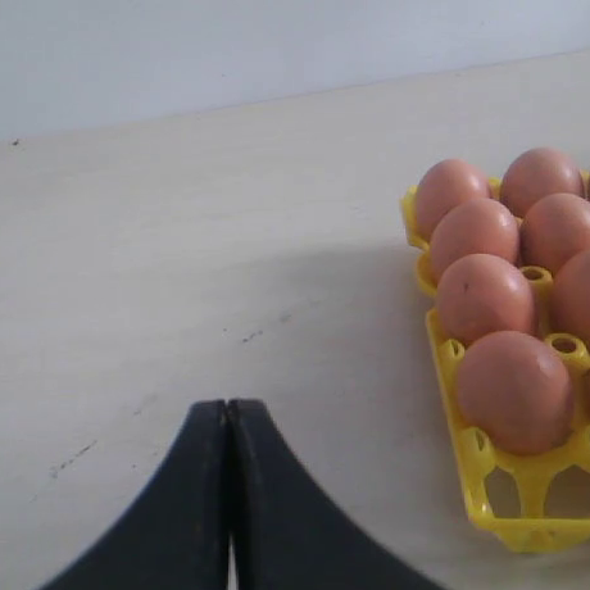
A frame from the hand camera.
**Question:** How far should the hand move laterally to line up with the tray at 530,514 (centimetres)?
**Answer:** That's 11.5 cm right.

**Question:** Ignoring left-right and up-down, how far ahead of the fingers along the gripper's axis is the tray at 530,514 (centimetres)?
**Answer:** 9.2 cm or so.

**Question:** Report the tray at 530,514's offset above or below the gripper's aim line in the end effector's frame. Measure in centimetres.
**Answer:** That's 9.5 cm down, gripper frame.

